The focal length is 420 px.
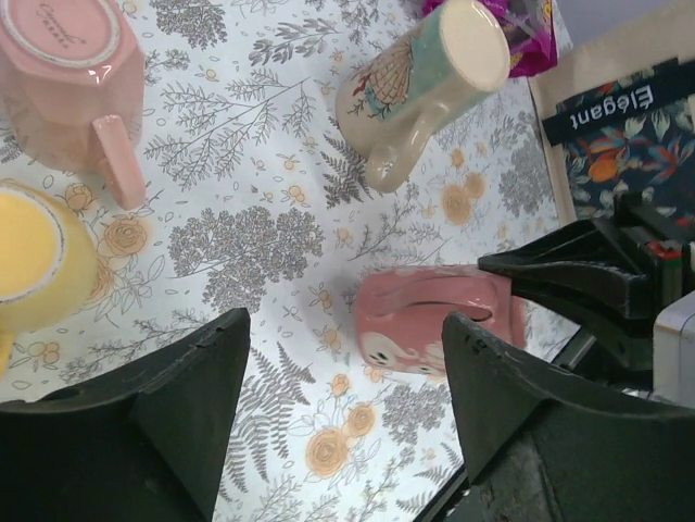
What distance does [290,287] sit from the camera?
364 millimetres

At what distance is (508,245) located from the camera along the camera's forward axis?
514 mm

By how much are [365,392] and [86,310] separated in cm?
23.6

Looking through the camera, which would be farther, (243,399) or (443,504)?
(443,504)

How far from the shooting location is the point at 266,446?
0.338 meters

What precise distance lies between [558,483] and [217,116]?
0.352 metres

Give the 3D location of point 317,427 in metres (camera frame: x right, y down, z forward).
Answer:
(-0.027, 0.140, 0.362)

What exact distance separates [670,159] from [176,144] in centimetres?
51.7

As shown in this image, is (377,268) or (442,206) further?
(442,206)

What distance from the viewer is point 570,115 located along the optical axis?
53.0 centimetres

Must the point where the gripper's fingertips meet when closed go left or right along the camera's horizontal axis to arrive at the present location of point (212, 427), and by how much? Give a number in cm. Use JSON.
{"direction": "left", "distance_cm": 3.3}

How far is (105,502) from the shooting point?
6.6 centimetres

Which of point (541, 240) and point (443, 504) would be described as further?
point (443, 504)

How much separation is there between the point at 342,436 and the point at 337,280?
0.139 metres

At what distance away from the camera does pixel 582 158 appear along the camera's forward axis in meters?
0.532

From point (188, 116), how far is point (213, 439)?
0.294 metres

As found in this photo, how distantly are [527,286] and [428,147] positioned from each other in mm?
240

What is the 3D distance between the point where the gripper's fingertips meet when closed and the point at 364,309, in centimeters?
16.7

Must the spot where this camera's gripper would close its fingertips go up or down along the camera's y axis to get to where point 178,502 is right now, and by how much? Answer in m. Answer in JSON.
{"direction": "down", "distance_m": 0.031}

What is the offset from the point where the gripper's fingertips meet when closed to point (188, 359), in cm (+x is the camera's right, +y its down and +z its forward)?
(-3.4, 0.2, -5.4)

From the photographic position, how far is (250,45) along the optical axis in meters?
0.371

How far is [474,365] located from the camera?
4.38 inches

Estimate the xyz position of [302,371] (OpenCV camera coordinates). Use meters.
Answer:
(-0.040, 0.091, 0.361)

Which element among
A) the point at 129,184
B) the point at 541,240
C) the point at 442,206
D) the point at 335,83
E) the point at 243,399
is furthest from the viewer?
the point at 442,206

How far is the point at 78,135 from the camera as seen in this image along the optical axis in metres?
0.236

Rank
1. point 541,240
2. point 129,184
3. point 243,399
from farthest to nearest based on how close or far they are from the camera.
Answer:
1. point 243,399
2. point 541,240
3. point 129,184

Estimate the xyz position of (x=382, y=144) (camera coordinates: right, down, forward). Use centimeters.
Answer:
(3.0, -10.9, 38.1)
